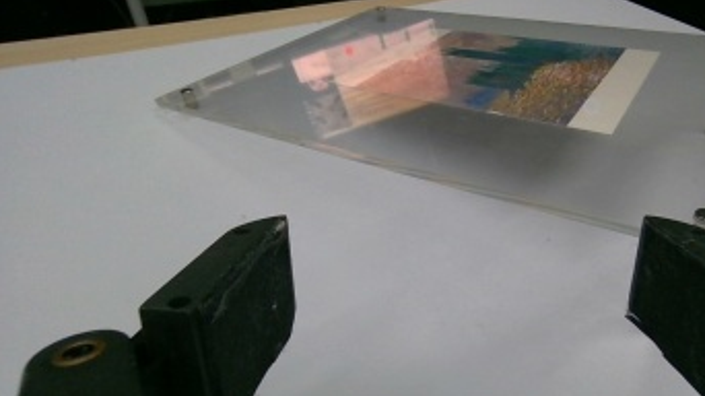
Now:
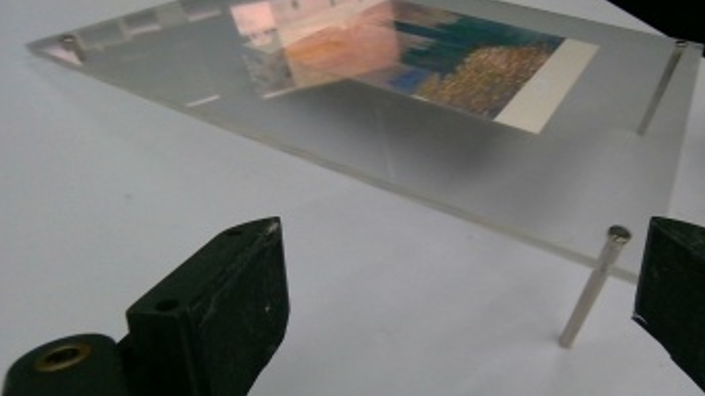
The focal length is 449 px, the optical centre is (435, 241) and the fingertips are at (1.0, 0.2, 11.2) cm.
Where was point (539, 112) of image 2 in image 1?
[609, 116]
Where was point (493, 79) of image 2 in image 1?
[561, 90]
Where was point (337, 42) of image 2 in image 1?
[410, 72]
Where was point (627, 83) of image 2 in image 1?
[692, 85]
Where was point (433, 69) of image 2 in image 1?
[503, 87]
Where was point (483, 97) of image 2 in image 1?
[554, 107]
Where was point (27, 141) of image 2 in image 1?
[163, 175]
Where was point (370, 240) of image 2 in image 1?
[455, 244]
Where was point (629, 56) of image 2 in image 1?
[691, 59]
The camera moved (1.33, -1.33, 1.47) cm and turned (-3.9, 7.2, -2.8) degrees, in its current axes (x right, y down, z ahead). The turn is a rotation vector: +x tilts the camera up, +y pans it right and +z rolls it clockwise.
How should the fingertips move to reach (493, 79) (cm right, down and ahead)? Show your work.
Match in image 1: (561, 90)
Lens distortion: small
Corrected for the turn = (561, 90) rotated by (3.9, -7.2, 2.8) degrees = (512, 65)
Parallax in x = 512 - 493 = 19 px
Pixels from centre = 512 - 435 = 77 px
Depth = (focal length · move right - pixels from centre · move ahead) / parallax = (449 · 1.33 - 77 · 1.47) / 19 = (597.17 - 113.19) / 19 = 483.98 / 19 = 25.5 cm
Right of the camera = (x - centre x) · depth / focal length = (493 - 435) · 25.5 / 449 = 3.3 cm
Down from the camera = (y - centre y) · depth / focal length = (79 - 241) · 25.5 / 449 = -9.2 cm
From the fingertips = (right, down, depth) - fingertips = (3.3, -9.2, 25.5) - (1.0, 0.2, 11.2) = (2.3, -9.4, 14.3) cm
Would the fingertips close on that exact spot? no
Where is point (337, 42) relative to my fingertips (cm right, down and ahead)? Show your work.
Match in image 1: (410, 72)
Lens distortion: small
Corrected for the turn = (410, 72) rotated by (3.9, -7.2, 2.8) degrees = (361, 31)
Parallax in x = 361 - 337 = 24 px
Pixels from centre = 361 - 435 = -74 px
Depth = (focal length · move right - pixels from centre · move ahead) / parallax = (449 · 1.33 - (-74) · 1.47) / 24 = (597.17 - (-108.78)) / 24 = 705.95 / 24 = 29.4 cm
Right of the camera = (x - centre x) · depth / focal length = (337 - 435) · 29.4 / 449 = -6.4 cm
Down from the camera = (y - centre y) · depth / focal length = (42 - 241) · 29.4 / 449 = -13.0 cm
From the fingertips = (right, down, depth) - fingertips = (-6.4, -13.0, 29.4) - (1.0, 0.2, 11.2) = (-7.4, -13.2, 18.2) cm
Would the fingertips close on that exact spot? no
